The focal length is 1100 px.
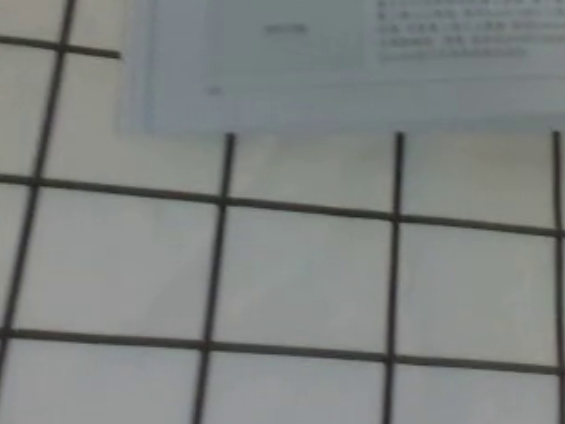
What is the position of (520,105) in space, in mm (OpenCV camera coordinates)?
(67, -30, 305)

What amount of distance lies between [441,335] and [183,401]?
6.9 cm

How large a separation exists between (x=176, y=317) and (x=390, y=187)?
69 mm

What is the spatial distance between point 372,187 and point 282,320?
0.046m

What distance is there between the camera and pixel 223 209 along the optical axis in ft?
0.971

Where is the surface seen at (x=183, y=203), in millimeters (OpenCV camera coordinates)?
(-26, -2, 294)

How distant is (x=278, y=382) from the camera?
28.0cm

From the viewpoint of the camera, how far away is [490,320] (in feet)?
0.970

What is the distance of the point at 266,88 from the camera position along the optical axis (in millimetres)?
305

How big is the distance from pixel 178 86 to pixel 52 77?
0.108ft

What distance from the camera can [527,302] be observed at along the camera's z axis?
299 millimetres

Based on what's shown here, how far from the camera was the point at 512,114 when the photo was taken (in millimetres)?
304

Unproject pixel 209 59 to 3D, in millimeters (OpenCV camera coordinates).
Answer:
(-20, -42, 307)

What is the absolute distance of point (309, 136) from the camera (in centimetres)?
30.7

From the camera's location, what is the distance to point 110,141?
0.297 meters

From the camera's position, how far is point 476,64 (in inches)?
12.15

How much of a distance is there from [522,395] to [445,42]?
3.96 inches
